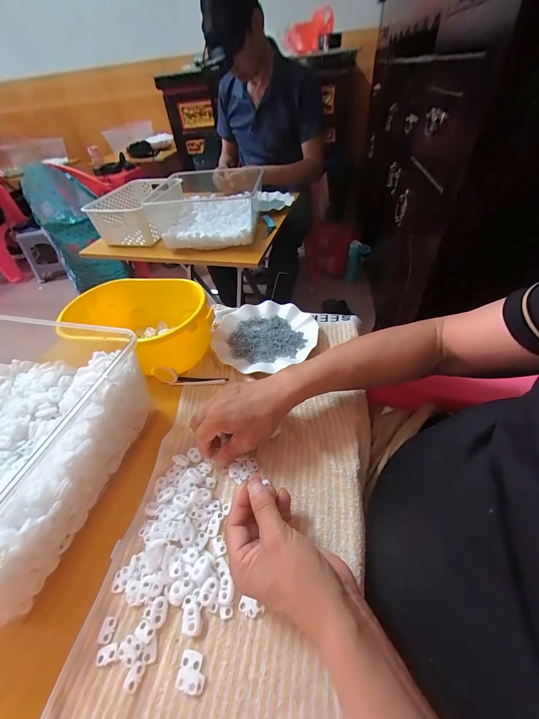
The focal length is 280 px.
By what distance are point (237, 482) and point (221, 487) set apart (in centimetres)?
2.1

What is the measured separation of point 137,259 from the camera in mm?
835

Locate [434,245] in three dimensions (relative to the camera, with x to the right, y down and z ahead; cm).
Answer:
(81.3, -55.8, 138.3)

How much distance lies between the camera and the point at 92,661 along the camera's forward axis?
250 mm

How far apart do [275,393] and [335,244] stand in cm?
149.5

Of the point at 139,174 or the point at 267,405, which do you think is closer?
the point at 267,405

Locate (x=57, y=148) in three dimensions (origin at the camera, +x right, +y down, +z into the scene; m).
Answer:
(-1.458, -1.448, 1.934)

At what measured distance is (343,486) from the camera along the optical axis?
0.332m

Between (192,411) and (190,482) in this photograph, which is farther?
(192,411)

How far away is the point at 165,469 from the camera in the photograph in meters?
0.364

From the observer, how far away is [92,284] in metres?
1.387

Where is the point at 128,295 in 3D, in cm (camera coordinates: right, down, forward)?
(-26.5, -12.1, 52.9)

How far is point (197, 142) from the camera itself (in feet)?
4.938

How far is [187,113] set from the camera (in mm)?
1421

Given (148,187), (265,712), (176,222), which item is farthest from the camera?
(148,187)

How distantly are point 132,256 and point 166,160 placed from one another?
176.8 cm

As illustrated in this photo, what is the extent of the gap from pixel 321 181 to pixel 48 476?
138.1 cm

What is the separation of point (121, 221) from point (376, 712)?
102.6 centimetres

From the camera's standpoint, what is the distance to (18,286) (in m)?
1.901

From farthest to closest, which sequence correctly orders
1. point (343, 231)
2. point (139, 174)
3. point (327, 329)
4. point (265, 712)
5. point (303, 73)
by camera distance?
1. point (139, 174)
2. point (343, 231)
3. point (303, 73)
4. point (327, 329)
5. point (265, 712)

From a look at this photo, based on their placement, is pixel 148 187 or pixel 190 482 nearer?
pixel 190 482

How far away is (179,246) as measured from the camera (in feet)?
2.702

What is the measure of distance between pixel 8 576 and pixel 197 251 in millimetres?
750
